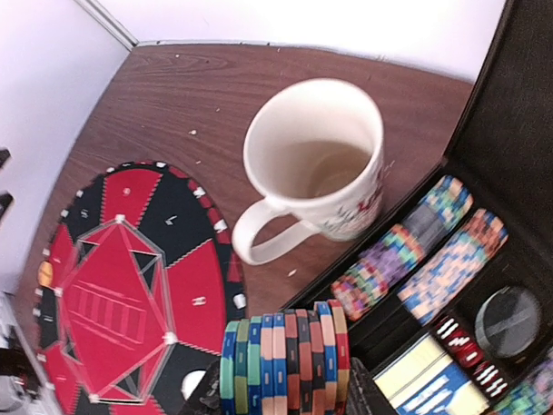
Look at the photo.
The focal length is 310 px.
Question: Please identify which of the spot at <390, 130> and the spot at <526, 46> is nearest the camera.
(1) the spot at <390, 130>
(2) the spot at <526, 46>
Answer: 2

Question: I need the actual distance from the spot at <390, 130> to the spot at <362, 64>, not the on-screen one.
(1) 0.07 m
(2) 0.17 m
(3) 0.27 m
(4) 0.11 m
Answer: 4

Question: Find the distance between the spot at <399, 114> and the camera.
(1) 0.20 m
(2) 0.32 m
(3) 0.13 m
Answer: 2

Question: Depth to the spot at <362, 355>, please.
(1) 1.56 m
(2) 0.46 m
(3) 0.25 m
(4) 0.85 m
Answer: 3

